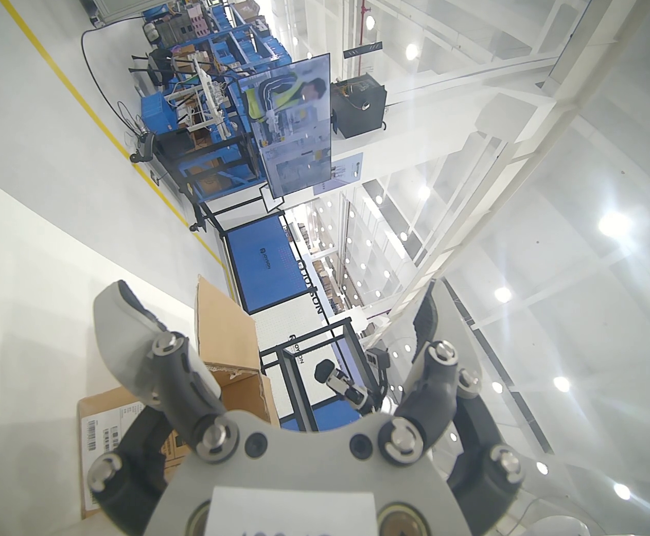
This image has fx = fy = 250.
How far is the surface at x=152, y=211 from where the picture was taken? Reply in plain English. In this image, the depth of the surface at x=152, y=211 is roughly 1.989m.
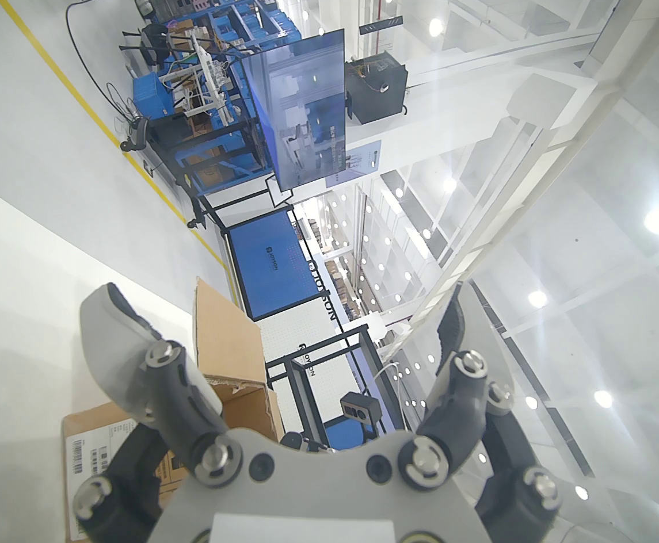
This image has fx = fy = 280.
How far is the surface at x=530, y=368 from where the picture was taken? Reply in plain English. In this image, the depth of the surface at x=530, y=368 is roughly 5.085m.
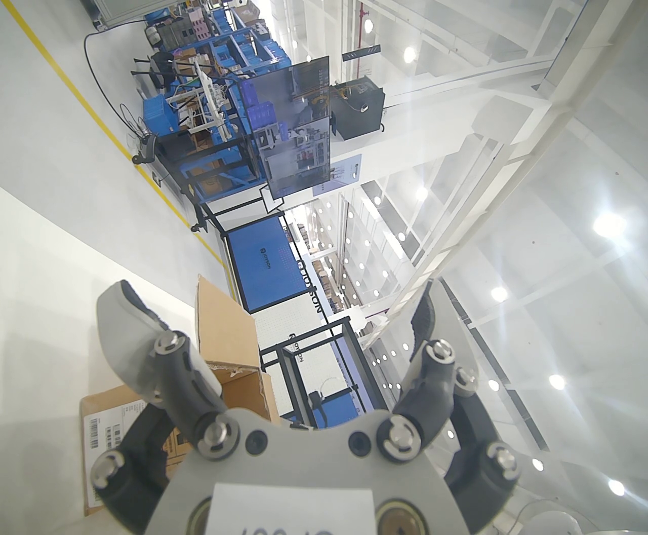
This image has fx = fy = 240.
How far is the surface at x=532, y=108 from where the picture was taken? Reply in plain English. In this image, the depth of the surface at x=532, y=108 is roughly 2.399m.
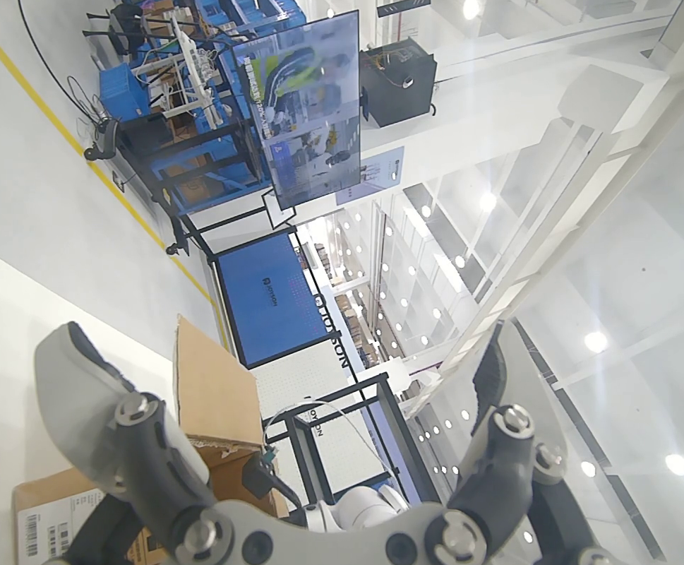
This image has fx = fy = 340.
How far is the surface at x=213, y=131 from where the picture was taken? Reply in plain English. In this image, the depth of the surface at x=213, y=131 is roughly 2.570m.
